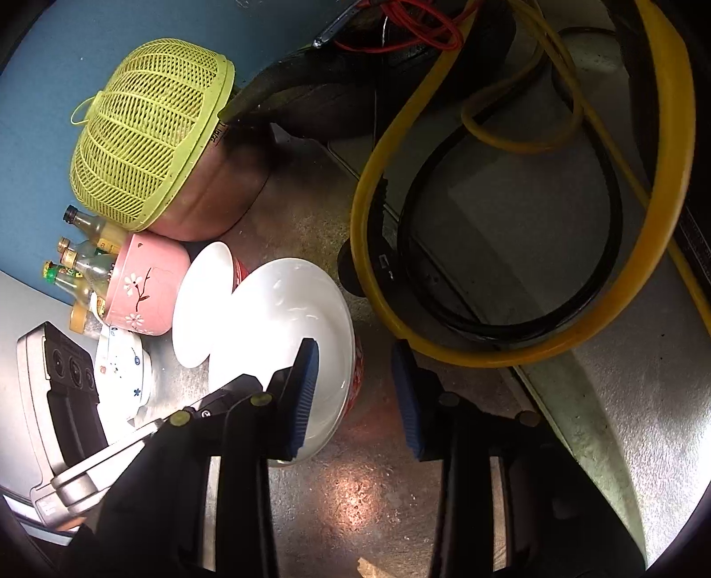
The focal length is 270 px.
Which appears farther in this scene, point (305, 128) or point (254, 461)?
point (305, 128)

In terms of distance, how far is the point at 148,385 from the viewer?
33.2 centimetres

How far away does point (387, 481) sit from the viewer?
12.3 centimetres

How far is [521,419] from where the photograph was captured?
0.218 feet

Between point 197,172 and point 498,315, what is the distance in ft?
0.896

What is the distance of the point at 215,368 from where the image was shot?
0.155m

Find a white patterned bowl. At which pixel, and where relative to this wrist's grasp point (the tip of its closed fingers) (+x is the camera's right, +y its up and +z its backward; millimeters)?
[124, 369], offset (-330, -90, -149)

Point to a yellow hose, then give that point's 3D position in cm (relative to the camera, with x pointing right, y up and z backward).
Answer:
(533, 347), at (7.6, -2.7, -9.4)

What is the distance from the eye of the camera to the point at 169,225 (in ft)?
0.850

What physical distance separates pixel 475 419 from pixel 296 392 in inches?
2.31

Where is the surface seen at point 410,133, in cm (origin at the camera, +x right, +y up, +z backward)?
(4.6, 11.5, -18.5)

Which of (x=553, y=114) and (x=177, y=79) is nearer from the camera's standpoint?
(x=553, y=114)

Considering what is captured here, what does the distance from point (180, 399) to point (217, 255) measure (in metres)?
0.201

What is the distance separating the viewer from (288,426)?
0.072 m

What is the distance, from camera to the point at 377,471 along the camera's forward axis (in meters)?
0.128

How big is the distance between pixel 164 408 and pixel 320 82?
420 millimetres

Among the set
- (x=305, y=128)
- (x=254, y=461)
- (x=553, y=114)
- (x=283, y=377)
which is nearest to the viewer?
(x=254, y=461)

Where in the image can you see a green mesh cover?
(151, 129)

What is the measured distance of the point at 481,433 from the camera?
62 mm

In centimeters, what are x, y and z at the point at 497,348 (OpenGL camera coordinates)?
(7.1, -3.2, -11.7)
